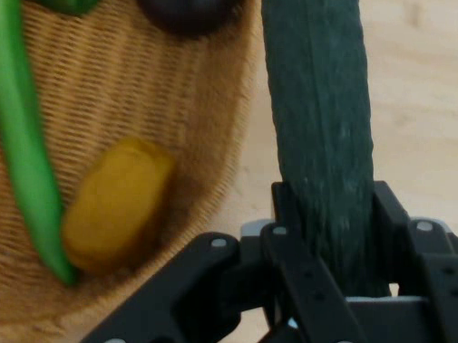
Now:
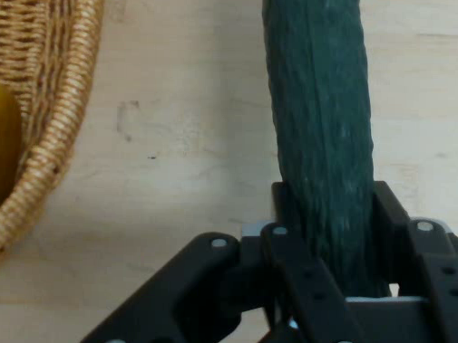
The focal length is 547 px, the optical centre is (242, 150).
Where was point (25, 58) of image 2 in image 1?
[177, 133]
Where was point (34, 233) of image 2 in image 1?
hidden
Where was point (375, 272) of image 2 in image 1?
moved
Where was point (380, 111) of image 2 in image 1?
[414, 194]
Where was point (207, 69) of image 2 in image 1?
hidden
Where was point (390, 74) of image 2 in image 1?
[423, 168]
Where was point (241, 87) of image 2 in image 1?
hidden
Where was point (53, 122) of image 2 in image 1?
[215, 188]
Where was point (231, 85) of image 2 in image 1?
hidden
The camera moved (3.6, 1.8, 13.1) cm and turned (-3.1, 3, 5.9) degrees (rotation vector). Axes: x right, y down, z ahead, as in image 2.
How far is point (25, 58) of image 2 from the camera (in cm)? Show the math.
Match in image 1: (177, 133)
Lens distortion: small
With the camera's turn undone = (177, 133) rotated by (3.1, -3, -5.9) degrees = (145, 111)
Parallax in x = 145 - 25 = 120 px
Pixels from centre = 145 - 242 = -97 px
Depth = (focal length * move right - pixels from centre * move ahead) / parallax = (547 * 3.6 - (-97) * 13.1) / 120 = (1969.2 - (-1270.7)) / 120 = 3239.9 / 120 = 27.0 cm
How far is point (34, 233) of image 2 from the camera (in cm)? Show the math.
Match in image 1: hidden, so can't triangulate
Depth: about 25.7 cm
